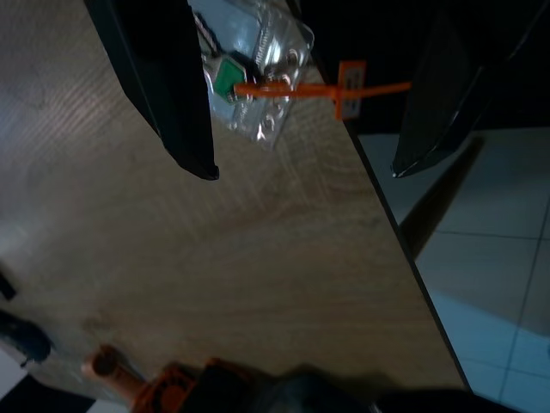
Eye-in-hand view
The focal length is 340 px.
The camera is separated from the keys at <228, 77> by 0.169 m.
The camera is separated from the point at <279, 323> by 0.292 m.
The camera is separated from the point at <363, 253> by 0.205 m.
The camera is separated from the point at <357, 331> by 0.251 m.
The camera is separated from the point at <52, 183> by 0.326 m.
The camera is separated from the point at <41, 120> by 0.271 m.
